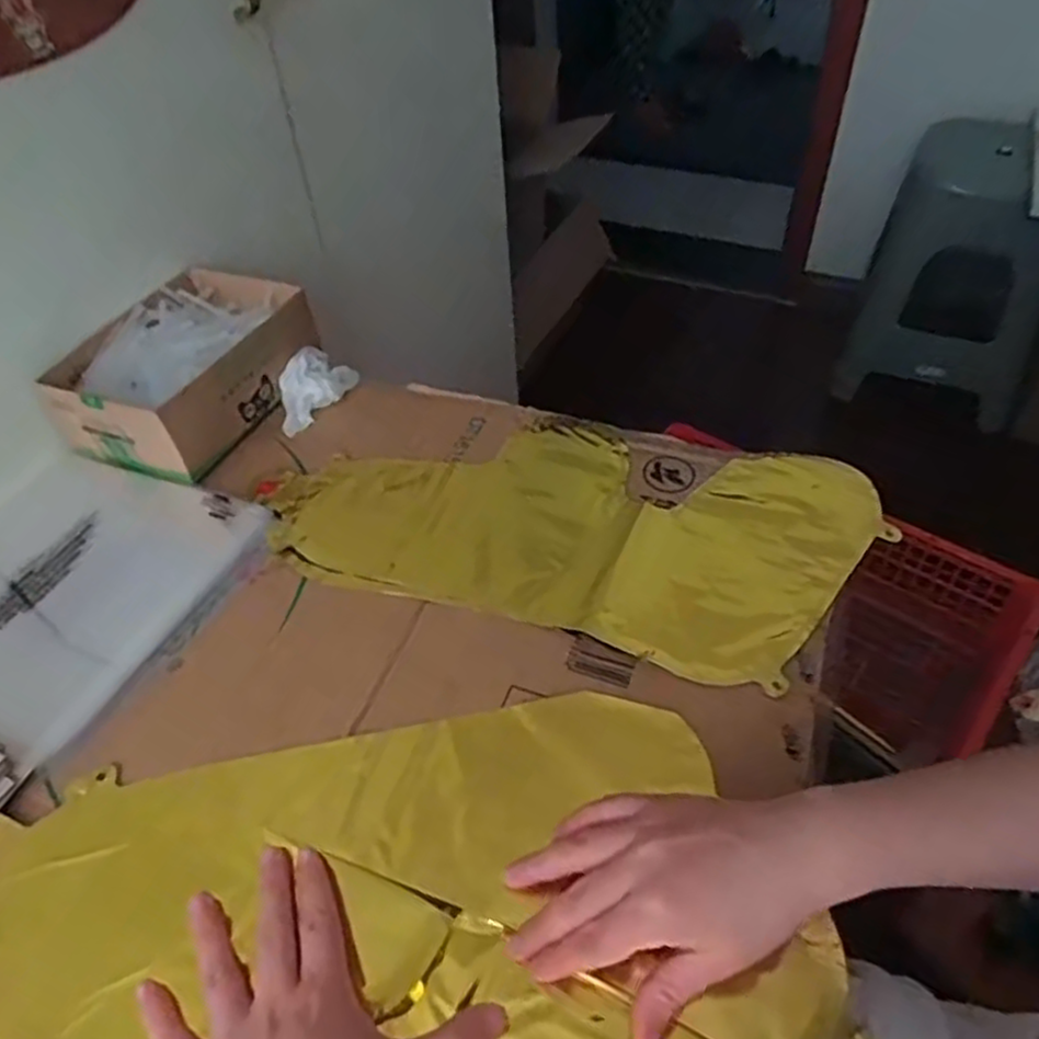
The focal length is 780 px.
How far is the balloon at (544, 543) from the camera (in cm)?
54.3
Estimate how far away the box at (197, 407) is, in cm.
62.8
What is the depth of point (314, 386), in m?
0.630
